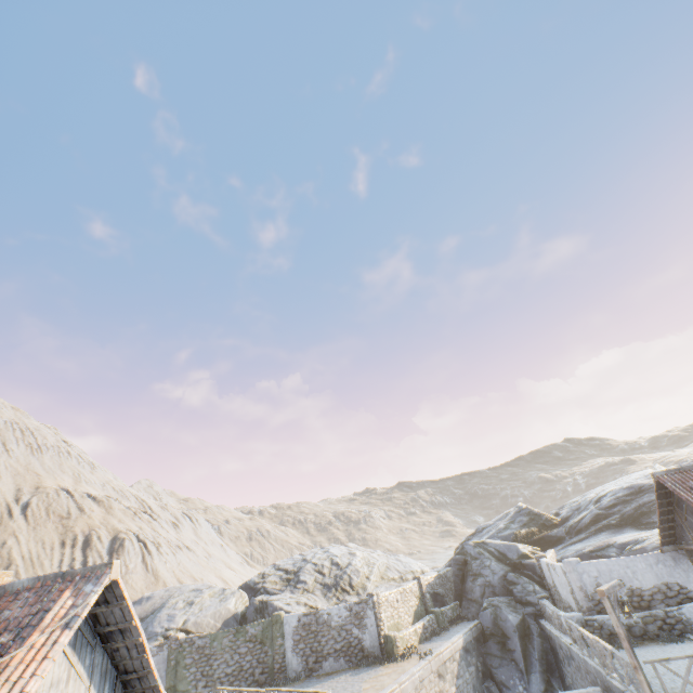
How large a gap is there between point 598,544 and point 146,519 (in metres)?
64.7

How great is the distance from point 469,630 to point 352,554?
13582 mm

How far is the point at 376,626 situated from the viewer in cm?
2069

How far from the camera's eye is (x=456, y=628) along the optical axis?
23.3m

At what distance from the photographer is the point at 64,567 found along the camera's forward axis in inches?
1612

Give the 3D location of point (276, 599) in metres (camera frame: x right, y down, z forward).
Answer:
(-4.96, 17.96, 24.61)

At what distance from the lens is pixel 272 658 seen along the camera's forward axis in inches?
797

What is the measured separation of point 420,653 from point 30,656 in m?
20.4

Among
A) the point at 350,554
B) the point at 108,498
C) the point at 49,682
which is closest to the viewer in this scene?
the point at 49,682

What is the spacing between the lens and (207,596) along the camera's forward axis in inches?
1025

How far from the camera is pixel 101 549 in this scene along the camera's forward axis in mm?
45031

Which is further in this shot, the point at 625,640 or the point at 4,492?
the point at 4,492

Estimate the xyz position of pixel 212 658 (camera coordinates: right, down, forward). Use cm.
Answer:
(-788, 1840, 2041)

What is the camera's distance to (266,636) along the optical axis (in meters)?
20.8

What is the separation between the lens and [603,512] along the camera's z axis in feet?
94.0

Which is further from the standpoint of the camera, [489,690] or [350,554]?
[350,554]

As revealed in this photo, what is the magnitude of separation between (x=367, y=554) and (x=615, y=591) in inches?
1098

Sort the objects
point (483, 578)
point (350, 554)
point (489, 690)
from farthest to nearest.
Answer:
point (350, 554) → point (483, 578) → point (489, 690)

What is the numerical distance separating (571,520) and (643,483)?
675 cm

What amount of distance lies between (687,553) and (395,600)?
1598 centimetres

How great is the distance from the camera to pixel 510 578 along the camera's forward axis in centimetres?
2439

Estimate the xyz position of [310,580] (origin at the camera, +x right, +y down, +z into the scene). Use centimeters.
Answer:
(-300, 1942, 2870)

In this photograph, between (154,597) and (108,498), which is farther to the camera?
(108,498)
